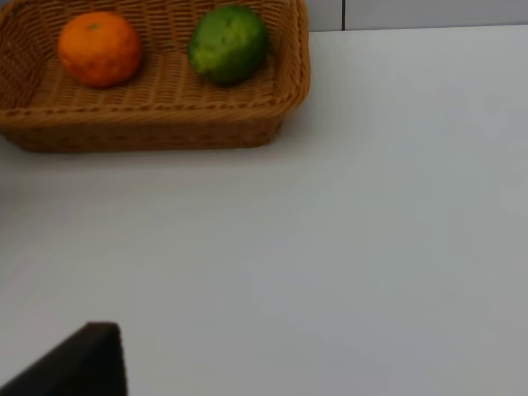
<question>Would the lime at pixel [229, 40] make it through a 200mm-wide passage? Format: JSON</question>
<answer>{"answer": true}</answer>
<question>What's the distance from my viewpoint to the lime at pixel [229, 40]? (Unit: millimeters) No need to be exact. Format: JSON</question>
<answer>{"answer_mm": 559}</answer>
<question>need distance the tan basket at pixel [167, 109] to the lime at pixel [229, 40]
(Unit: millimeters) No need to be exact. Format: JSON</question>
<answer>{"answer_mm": 108}</answer>
